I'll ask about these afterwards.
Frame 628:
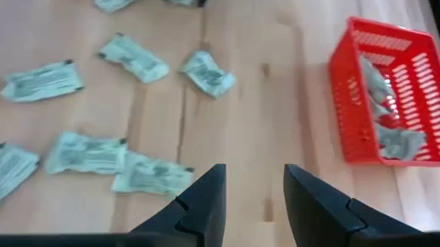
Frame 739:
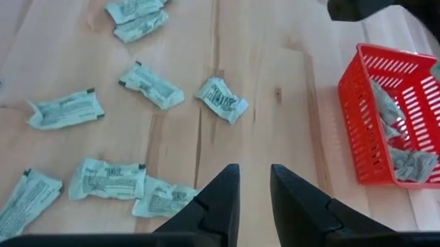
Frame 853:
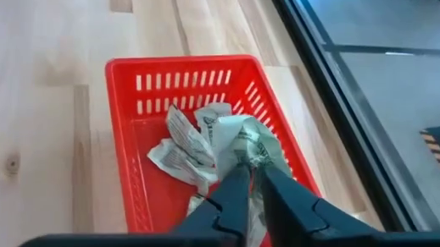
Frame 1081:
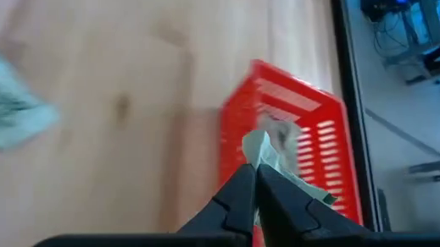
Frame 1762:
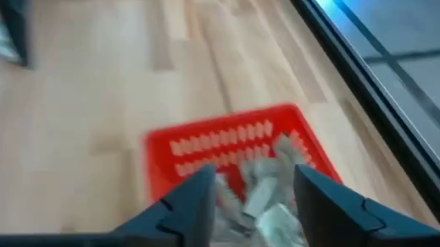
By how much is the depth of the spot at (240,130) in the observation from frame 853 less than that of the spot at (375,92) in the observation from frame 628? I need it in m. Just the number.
0.188
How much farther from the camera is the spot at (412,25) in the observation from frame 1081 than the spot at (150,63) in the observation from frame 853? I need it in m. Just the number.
2.858
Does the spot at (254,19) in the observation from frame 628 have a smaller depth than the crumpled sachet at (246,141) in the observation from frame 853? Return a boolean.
false
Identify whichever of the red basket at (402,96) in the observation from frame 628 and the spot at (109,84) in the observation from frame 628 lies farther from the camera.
red basket at (402,96) in the observation from frame 628
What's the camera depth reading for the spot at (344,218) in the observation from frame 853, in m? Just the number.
0.062
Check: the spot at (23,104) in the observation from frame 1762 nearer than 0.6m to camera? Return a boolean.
true
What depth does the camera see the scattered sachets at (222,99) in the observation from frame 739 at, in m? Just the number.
0.279
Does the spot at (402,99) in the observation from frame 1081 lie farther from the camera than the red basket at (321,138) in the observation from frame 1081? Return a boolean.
true
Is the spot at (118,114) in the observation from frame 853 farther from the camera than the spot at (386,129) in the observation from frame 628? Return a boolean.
false
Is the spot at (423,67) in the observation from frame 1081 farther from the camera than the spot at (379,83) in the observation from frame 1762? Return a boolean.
true
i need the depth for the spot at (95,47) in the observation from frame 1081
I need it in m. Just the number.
0.190
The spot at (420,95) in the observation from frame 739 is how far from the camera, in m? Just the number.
0.312
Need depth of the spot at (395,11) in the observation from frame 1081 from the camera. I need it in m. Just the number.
3.021
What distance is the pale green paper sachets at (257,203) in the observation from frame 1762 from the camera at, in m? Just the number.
0.183
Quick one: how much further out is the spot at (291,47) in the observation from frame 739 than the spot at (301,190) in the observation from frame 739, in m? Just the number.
0.256
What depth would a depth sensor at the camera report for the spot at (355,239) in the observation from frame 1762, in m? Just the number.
0.061
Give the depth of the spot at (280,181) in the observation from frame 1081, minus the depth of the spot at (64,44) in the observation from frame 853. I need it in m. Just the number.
-0.169
